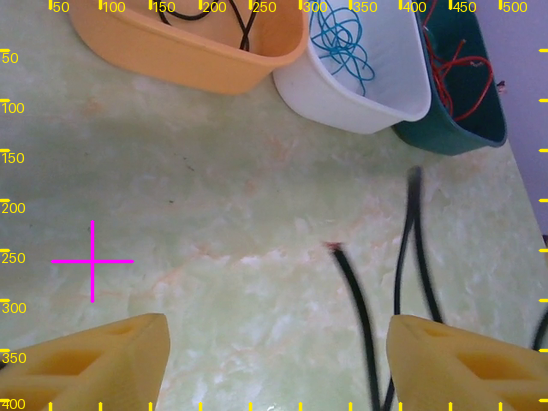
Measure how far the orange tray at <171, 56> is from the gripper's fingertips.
18.1 cm
